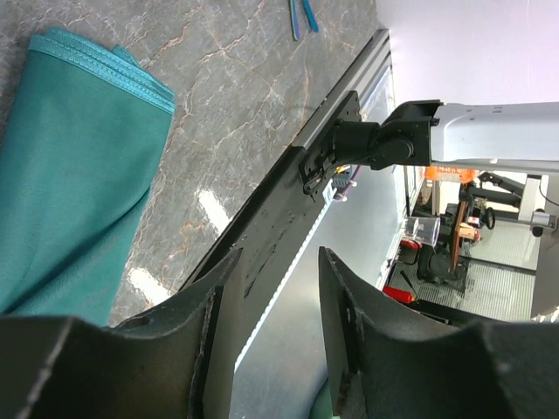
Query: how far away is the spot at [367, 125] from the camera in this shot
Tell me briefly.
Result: Around 474 mm.
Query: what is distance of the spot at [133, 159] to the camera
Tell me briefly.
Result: Somewhere near 227 mm.
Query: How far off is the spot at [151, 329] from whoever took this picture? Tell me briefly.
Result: It's roughly 62 mm from the lens.
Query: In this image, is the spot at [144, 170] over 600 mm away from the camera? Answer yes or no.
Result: no
